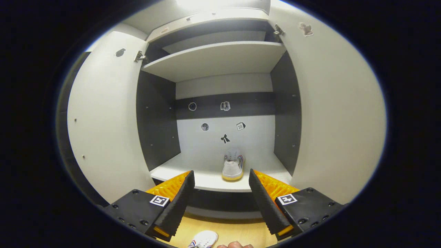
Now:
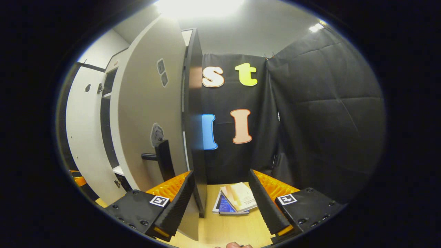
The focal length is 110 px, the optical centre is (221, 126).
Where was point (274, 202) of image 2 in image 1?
on the gripper
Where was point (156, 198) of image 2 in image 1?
on the gripper
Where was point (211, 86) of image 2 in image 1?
hidden
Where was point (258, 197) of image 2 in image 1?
on the gripper
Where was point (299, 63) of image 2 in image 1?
out of view
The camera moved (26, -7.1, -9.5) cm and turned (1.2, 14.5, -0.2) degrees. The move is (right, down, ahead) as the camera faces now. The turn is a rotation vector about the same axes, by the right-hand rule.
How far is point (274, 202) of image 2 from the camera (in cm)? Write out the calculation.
Match in image 1: it moves with the camera, so can't triangulate
Estimated depth ≈ 6.4 cm
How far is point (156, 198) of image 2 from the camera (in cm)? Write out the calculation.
Match in image 1: it moves with the camera, so can't triangulate
Estimated depth ≈ 6.0 cm
